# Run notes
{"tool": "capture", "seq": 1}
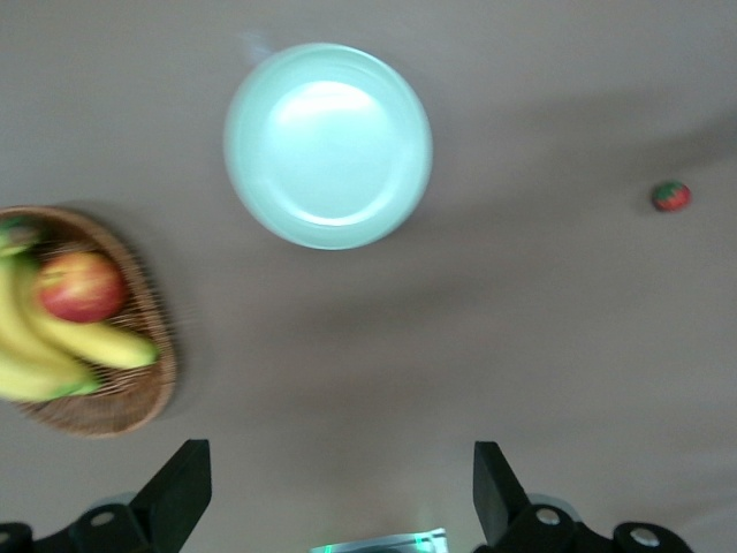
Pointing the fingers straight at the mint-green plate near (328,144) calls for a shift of 3.5 centimeters to the left and 17.7 centimeters up.
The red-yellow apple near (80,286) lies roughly 40.7 centimeters from the fingertips.
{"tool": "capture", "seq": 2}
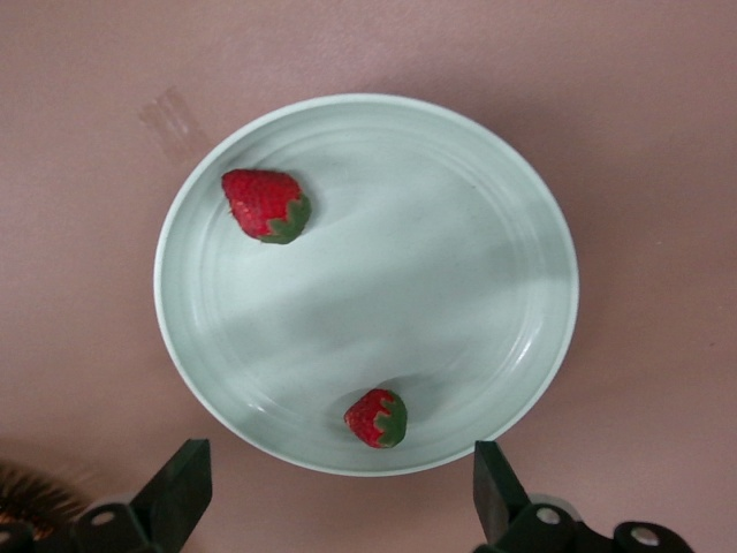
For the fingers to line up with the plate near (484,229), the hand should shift 6.4 centimeters to the right.
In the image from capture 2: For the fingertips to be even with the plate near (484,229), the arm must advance 5.9 centimeters.
